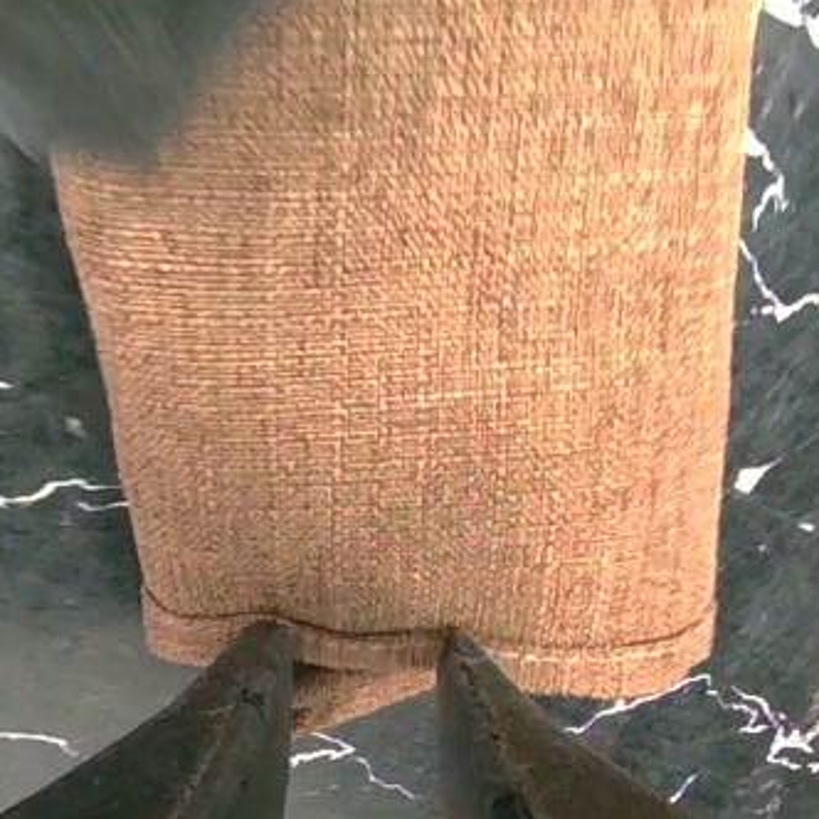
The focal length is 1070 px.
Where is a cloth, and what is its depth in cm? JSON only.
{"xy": [405, 272], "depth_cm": 10.1}
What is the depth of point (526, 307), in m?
0.103
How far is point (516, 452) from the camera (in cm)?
11.0
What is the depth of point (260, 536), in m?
0.116
